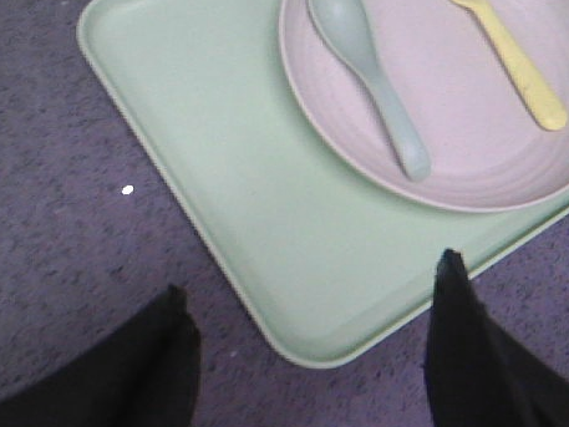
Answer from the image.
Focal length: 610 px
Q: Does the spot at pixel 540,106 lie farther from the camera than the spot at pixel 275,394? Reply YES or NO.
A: YES
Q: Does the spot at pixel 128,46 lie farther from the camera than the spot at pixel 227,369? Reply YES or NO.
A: YES
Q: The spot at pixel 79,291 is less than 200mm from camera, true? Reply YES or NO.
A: NO
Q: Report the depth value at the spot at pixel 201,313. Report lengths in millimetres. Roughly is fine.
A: 334mm
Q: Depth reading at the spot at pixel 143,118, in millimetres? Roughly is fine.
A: 364mm
